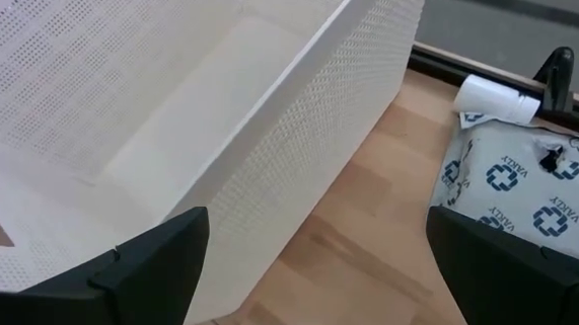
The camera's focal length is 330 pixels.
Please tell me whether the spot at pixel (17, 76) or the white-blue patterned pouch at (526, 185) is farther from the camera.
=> spot at pixel (17, 76)
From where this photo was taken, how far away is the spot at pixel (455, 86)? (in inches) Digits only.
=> 14.8
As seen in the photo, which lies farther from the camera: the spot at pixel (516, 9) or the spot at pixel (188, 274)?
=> spot at pixel (516, 9)
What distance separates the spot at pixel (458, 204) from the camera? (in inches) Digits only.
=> 11.4
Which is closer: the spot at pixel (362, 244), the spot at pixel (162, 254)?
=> spot at pixel (162, 254)
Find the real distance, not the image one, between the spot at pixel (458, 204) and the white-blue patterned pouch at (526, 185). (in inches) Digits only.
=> 2.2
